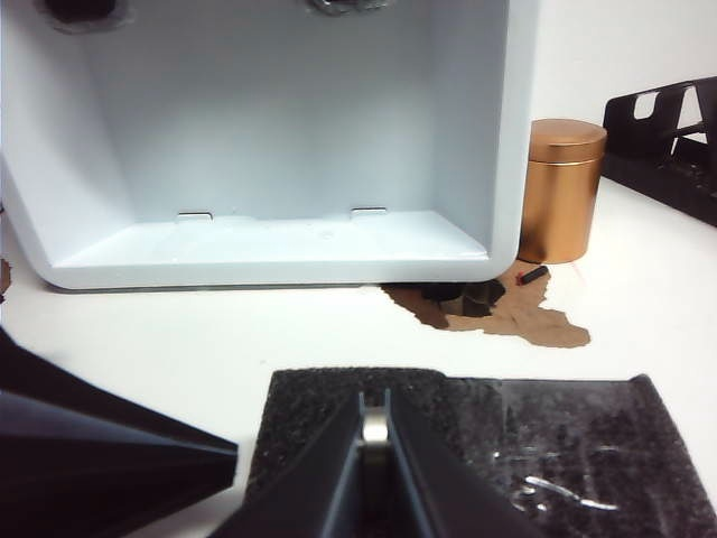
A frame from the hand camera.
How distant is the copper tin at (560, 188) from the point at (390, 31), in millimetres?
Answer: 108 mm
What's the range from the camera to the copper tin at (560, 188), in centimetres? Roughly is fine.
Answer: 25 cm
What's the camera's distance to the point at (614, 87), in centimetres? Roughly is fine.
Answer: 44 cm
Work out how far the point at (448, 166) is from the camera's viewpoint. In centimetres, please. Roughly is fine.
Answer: 25 cm
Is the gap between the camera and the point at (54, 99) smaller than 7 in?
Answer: no
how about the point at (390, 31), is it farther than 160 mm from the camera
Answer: yes
